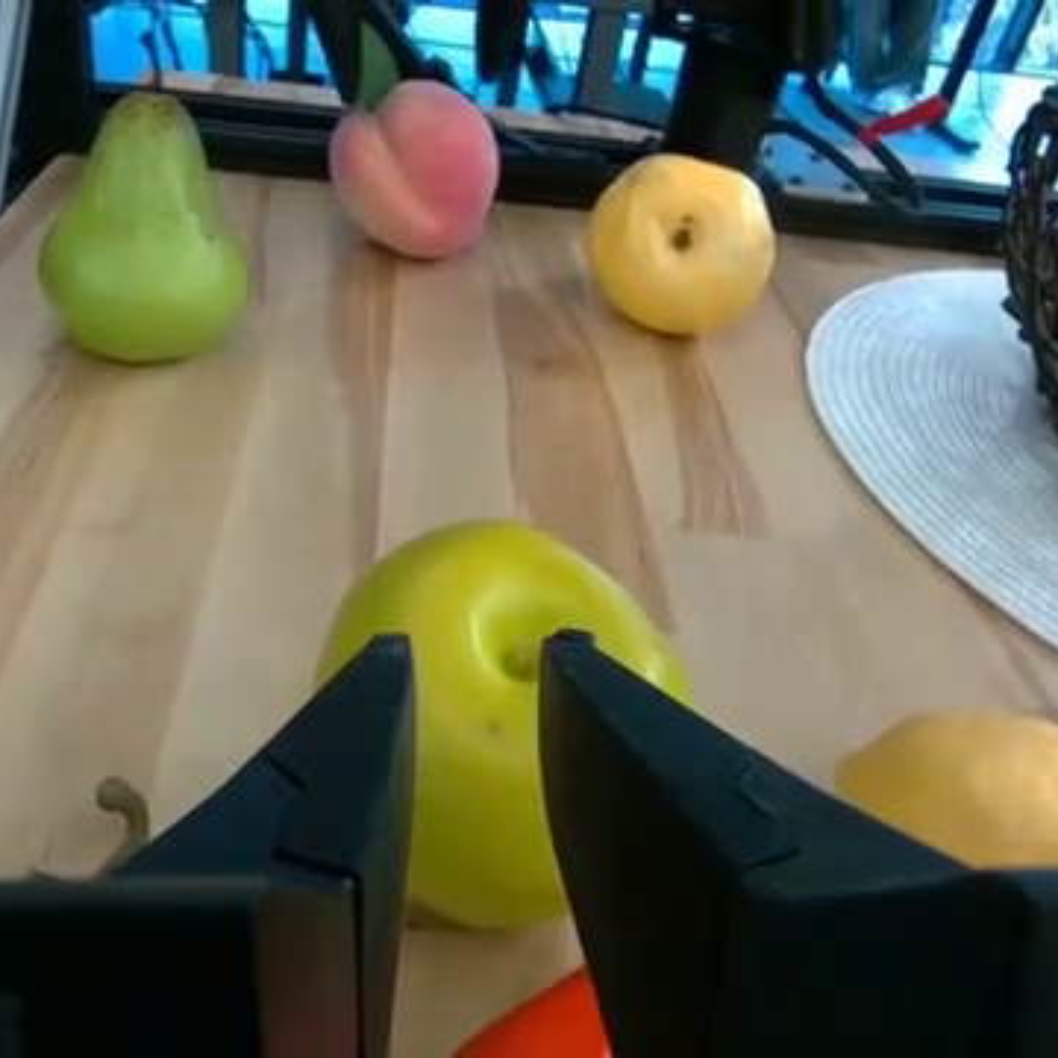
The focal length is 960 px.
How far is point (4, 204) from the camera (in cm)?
44.1
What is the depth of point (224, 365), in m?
0.351
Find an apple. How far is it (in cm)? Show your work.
Pixel: (683, 245)
Endpoints: (588, 223), (771, 268)
Span in pixels = √((771 − 588)² + (268 − 223)²) = 188 px
Real span ≈ 7.6 cm
Depth = focal length × real span / span in pixels = 960 × 7.6 / 188 = 38.8 cm
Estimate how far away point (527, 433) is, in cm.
33.6
